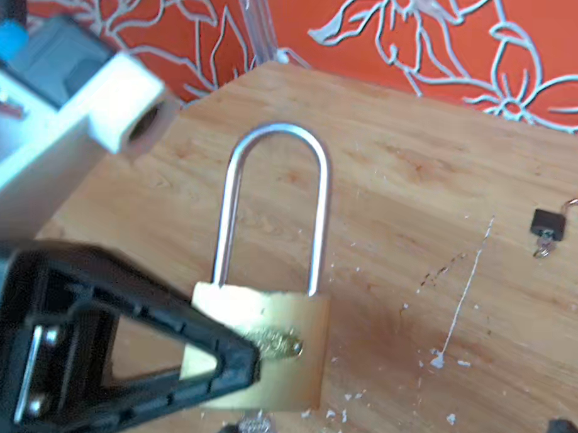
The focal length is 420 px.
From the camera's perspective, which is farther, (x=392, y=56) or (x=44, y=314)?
(x=392, y=56)

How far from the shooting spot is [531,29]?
48.1cm

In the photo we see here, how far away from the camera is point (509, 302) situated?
1.122ft

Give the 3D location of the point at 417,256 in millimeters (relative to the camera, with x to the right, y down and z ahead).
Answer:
(130, 37, 409)

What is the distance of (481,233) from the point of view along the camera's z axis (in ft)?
1.33

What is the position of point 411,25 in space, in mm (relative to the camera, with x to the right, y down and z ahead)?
(188, -274, 612)

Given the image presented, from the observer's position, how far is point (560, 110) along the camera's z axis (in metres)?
0.51

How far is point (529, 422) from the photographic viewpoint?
10.77 inches

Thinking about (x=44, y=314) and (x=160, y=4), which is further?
(x=160, y=4)

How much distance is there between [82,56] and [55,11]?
558mm

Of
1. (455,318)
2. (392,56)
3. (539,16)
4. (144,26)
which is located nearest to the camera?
(455,318)

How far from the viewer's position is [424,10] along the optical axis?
0.58 metres

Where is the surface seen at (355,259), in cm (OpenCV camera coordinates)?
(7.0, 4.1, 42.8)

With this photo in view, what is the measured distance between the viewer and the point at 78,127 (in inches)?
7.05

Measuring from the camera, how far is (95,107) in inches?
7.03

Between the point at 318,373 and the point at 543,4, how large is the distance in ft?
1.67

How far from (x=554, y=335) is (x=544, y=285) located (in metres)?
0.05

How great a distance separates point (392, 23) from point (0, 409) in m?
0.63

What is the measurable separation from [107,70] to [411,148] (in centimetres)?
43.0

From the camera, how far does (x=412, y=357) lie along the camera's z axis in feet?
1.10

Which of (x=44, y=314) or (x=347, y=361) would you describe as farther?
(x=347, y=361)

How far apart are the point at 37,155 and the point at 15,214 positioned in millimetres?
27

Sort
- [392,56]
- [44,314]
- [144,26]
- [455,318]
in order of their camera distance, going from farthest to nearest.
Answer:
[144,26] → [392,56] → [455,318] → [44,314]
